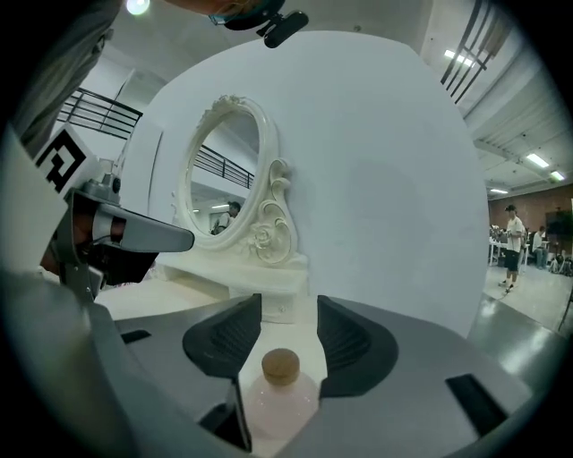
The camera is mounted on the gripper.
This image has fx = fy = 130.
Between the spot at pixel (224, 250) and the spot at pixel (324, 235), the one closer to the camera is the spot at pixel (324, 235).
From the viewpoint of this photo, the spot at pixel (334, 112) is 353mm away.
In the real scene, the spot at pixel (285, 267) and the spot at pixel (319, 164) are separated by 321mm, point to point.
